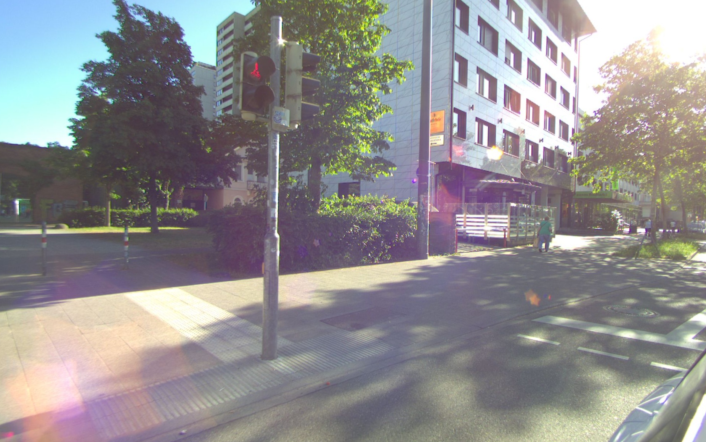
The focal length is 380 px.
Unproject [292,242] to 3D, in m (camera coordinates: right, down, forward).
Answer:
(-1.53, 0.51, 9.50)

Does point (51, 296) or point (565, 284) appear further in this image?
point (565, 284)

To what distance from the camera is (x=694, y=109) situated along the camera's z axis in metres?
20.3

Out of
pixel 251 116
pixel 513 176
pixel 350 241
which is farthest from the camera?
pixel 513 176

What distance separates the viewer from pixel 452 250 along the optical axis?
1454 centimetres

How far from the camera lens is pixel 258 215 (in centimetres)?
878

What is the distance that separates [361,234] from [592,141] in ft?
52.5

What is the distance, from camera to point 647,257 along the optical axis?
602 inches

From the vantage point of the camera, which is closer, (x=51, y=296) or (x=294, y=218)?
(x=51, y=296)

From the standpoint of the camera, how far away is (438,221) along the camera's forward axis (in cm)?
1492

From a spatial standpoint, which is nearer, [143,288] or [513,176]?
[143,288]

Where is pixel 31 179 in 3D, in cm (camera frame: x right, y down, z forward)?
(-2668, -330, 3071)

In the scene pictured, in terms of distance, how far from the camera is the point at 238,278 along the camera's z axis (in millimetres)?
7828

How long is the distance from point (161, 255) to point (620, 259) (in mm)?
15403

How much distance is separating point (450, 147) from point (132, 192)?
84.1ft

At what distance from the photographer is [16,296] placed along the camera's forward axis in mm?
5810

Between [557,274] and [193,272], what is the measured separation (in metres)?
9.01

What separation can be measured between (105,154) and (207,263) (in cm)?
1260

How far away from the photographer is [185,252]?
10.4 meters

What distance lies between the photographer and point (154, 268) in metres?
8.48

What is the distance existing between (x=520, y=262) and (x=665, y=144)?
13.6m

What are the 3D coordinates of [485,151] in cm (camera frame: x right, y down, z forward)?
(842, -424, 2422)

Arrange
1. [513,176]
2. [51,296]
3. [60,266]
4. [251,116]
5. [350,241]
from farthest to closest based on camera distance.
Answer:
[513,176] → [350,241] → [60,266] → [51,296] → [251,116]
